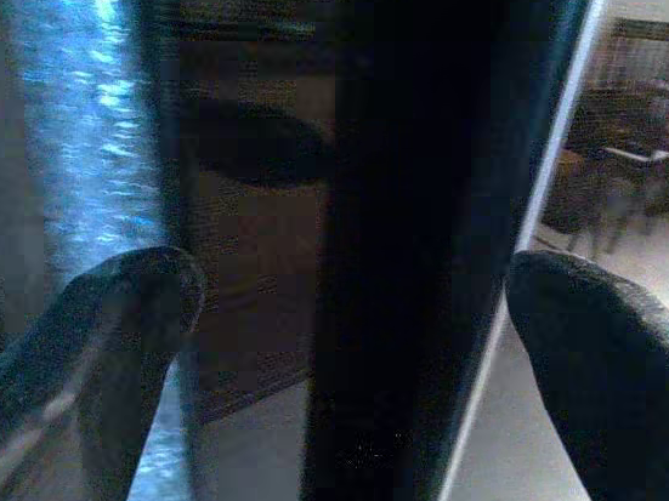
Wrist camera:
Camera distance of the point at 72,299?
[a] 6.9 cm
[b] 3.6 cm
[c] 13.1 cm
[a]
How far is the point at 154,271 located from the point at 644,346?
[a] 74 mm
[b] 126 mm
[a]
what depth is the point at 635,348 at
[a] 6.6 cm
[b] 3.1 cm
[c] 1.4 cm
[a]
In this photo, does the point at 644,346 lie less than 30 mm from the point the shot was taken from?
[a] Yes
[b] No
[b]
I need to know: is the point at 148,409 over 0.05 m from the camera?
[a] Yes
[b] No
[a]
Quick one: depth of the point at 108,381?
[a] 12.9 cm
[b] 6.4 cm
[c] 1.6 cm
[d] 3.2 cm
[b]
